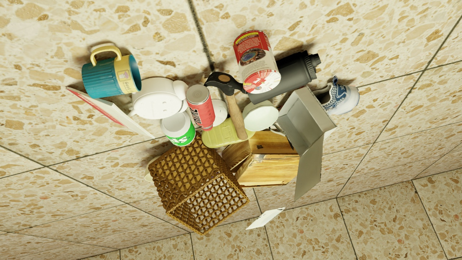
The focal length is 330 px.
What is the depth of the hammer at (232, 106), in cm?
93.7
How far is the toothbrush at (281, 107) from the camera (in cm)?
106.3
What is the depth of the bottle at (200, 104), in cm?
90.0
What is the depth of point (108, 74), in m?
0.682
